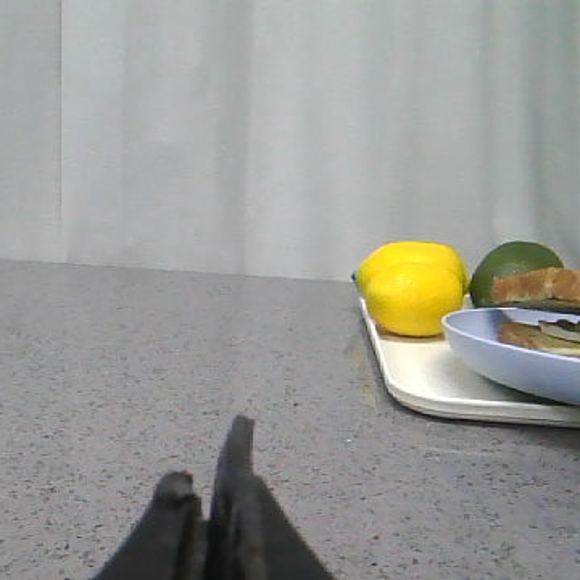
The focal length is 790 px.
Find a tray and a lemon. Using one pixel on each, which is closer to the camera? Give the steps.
Tray: at (429, 379), depth ≈ 51.2 cm
Lemon: at (410, 297), depth ≈ 57.3 cm
Comparison: 51.2 < 57.3
Closer to the camera: tray
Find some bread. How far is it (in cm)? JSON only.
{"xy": [546, 289], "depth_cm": 45.2}
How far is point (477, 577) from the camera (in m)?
0.300
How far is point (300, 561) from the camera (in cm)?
9.1
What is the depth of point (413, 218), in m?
0.770
